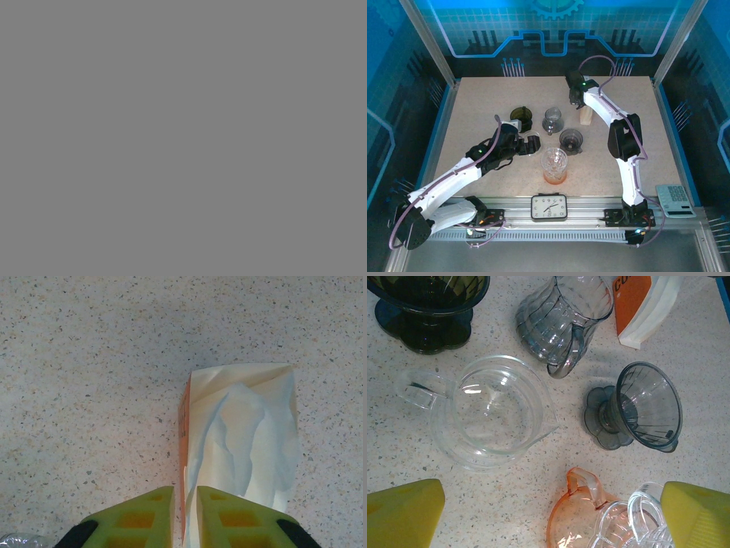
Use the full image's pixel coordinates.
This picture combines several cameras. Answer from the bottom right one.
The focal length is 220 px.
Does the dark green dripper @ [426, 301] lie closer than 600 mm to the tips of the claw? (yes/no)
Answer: yes
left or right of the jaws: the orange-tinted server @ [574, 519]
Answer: I'd say right.
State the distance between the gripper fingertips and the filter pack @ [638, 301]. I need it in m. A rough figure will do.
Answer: It's 0.35 m.
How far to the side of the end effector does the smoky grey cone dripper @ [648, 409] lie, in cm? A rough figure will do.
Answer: I'd say 13 cm right.
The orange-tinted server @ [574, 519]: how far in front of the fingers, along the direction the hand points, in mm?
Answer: That'd be 111 mm.
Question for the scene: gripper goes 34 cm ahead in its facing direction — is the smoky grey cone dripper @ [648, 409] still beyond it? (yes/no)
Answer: no
